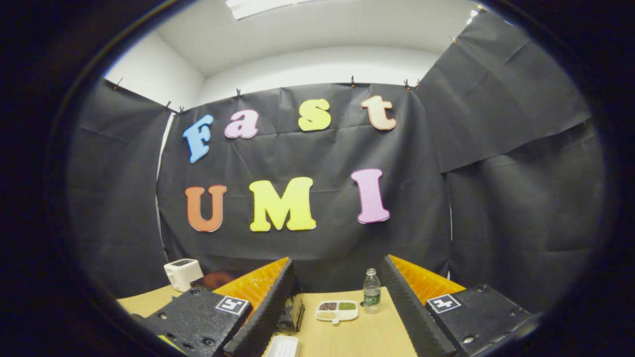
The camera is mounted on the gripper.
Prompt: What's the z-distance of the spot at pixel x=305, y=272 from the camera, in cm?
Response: 82.1

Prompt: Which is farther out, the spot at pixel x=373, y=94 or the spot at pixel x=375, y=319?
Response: spot at pixel x=373, y=94

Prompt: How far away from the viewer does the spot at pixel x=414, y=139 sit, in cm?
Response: 90.1

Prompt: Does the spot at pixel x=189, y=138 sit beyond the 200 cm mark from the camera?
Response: Nope.

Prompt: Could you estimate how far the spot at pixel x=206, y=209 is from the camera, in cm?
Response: 89.5

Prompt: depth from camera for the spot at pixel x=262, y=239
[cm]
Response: 88.1

